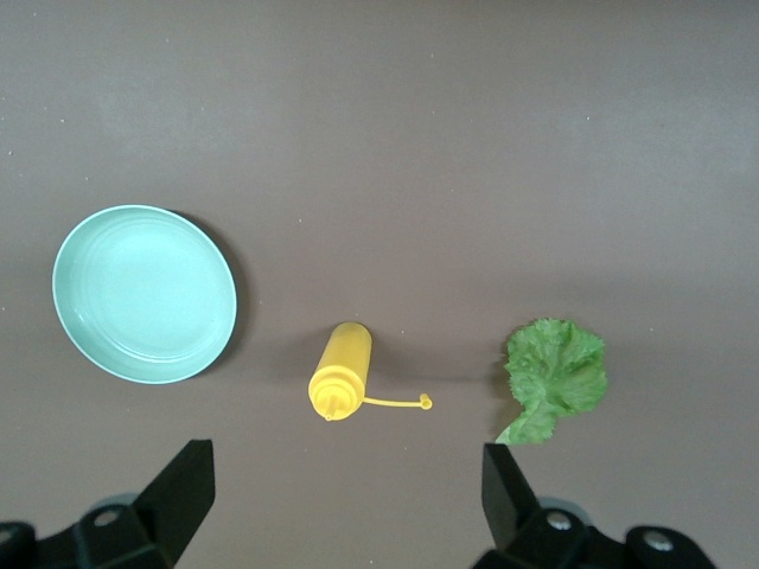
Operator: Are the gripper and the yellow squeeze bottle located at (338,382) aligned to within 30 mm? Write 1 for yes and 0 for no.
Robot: 0
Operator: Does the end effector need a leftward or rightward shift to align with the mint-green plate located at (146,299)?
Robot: Left
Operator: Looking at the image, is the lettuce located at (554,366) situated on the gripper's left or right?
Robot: Right
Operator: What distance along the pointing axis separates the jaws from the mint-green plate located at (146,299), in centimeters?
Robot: 34.9 cm
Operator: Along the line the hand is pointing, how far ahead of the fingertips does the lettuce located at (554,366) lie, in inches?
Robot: 13.6 in
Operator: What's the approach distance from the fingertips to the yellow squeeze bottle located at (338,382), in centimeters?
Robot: 20.6 cm
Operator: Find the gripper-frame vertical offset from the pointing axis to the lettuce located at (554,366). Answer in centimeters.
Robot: Down by 7.2 cm
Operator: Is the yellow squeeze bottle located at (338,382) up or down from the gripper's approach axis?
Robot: Down
